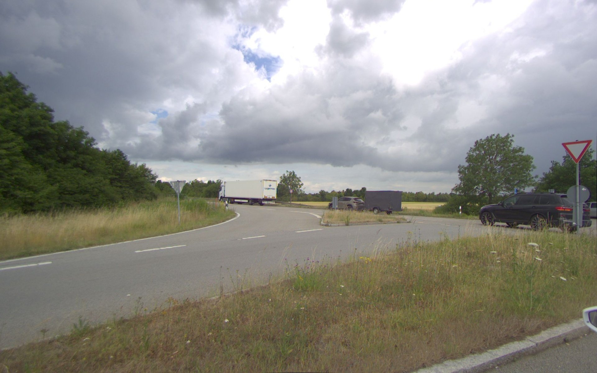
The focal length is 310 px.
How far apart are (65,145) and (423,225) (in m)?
27.6

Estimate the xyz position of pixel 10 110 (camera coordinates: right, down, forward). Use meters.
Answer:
(-19.88, -5.15, 20.95)

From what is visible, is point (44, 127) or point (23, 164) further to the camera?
point (44, 127)

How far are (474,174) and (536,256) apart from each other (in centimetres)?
2877

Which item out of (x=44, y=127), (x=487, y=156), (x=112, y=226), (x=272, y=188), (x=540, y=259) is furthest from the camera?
(x=272, y=188)

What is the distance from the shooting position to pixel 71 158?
24.5 meters

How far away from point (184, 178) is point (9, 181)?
1172cm

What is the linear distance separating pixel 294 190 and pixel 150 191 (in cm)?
2954

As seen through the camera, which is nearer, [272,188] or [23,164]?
[23,164]

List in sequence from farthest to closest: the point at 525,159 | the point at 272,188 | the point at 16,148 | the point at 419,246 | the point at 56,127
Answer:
the point at 272,188 > the point at 525,159 > the point at 56,127 > the point at 16,148 > the point at 419,246

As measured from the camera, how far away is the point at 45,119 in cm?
2121

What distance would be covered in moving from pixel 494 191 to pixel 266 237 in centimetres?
3102

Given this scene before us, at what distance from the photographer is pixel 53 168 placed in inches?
887

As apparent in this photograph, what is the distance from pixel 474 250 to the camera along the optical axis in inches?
279

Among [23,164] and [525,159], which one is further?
[525,159]

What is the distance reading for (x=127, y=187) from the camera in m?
32.6

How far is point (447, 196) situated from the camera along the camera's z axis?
3582cm

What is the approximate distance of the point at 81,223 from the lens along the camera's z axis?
1287cm

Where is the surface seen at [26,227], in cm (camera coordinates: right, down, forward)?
(-933, 126, 1040)

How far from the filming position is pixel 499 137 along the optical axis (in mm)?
32002

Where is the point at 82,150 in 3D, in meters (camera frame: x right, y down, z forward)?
(-18.35, -3.07, 25.79)

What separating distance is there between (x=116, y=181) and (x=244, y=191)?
21399 millimetres

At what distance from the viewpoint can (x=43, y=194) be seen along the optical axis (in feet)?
64.1
